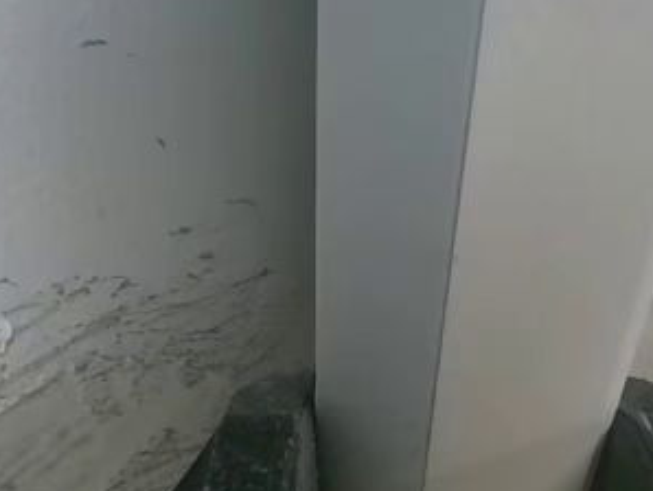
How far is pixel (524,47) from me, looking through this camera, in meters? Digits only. 0.061
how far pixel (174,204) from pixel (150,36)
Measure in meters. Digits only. 0.021
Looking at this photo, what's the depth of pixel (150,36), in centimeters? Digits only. 9.6
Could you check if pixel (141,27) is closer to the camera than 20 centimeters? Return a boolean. True
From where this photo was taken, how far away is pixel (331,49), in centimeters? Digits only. 6.7
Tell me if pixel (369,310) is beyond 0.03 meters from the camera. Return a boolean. True
